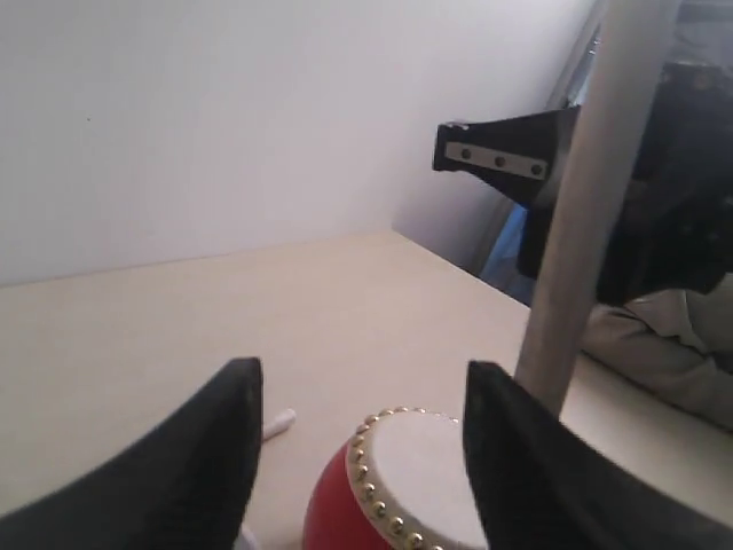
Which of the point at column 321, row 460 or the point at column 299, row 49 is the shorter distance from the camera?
the point at column 321, row 460

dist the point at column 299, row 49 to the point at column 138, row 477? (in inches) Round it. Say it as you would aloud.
twenty-six inches

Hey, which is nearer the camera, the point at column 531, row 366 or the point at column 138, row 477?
the point at column 138, row 477

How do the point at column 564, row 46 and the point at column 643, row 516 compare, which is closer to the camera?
the point at column 643, row 516

